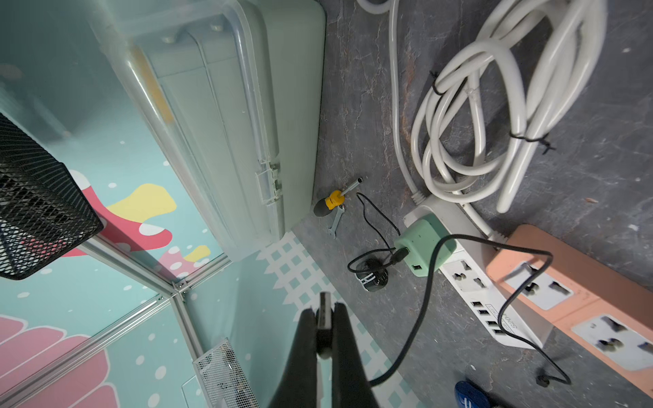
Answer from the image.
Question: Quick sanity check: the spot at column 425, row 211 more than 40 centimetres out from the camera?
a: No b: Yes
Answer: a

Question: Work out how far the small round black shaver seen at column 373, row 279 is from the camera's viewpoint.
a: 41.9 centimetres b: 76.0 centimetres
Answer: a

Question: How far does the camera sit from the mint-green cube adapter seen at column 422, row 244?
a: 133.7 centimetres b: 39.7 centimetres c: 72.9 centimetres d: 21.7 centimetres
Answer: d

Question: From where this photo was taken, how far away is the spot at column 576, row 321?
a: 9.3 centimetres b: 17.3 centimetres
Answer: b

